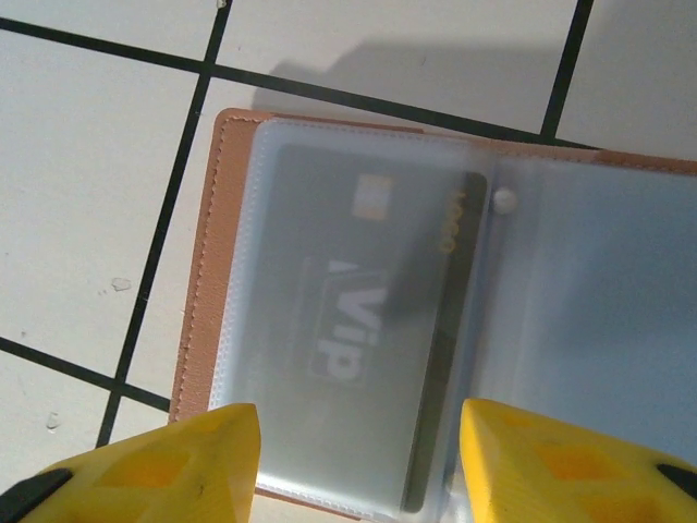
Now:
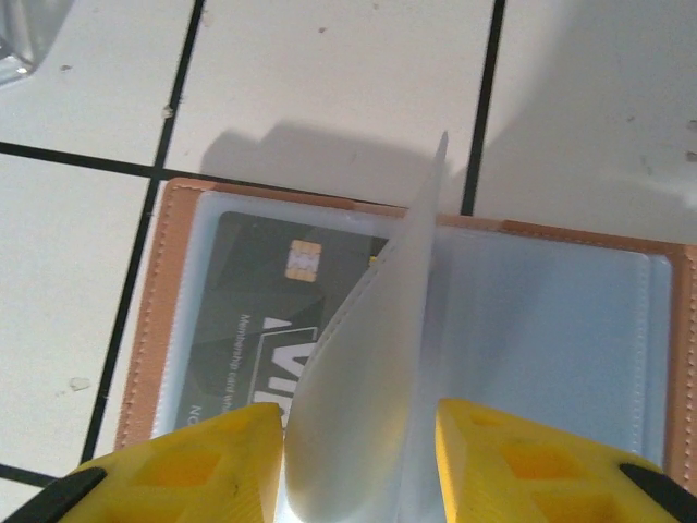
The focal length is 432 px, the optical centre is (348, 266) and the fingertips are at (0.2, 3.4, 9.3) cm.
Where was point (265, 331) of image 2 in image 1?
[330, 275]
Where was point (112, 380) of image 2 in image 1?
[154, 282]
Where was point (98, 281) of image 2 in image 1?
[141, 182]
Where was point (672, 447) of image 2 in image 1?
out of view
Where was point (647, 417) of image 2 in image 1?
out of view
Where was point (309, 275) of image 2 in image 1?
[379, 212]
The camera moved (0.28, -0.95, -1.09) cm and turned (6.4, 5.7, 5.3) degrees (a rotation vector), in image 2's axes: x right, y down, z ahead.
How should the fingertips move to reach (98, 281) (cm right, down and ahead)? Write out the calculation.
Match in image 1: (141, 182)
Lens distortion: small
Corrected for the turn = (141, 182) rotated by (-6.4, -5.7, -5.3) degrees = (84, 250)
Shift in y = 250 - 281 = -31 px
Pixels from centre = 250 - 266 = -16 px
Depth = (focal length * move down - pixels from centre * move ahead) / shift = (432 * (-0.95) - (-16) * (-1.09)) / (-31) = (-410.4 - 17.44) / (-31) = -427.84 / (-31) = 13.8 cm
Right of the camera = (x - centre x) * depth / focal length = (98 - 348) * 13.8 / 432 = -8.0 cm
Down from the camera = (y - centre y) * depth / focal length = (281 - 266) * 13.8 / 432 = 0.5 cm
Offset = (right, down, depth) - fingertips = (-8.0, 0.5, 13.8) - (0.2, 3.4, 9.3) = (-8.2, -2.9, 4.5) cm
Between the fingers? no
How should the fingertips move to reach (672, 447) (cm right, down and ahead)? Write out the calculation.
Match in image 1: out of view, so can't triangulate
Depth ~ 11.3 cm
Right of the camera = (x - centre x) * depth / focal length = (672 - 348) * 11.3 / 432 = 8.5 cm
Down from the camera = (y - centre y) * depth / focal length = (447 - 266) * 11.3 / 432 = 4.7 cm
Offset = (right, down, depth) - fingertips = (8.5, 4.7, 11.3) - (0.2, 3.4, 9.3) = (8.3, 1.3, 2.0) cm
Between the fingers? no
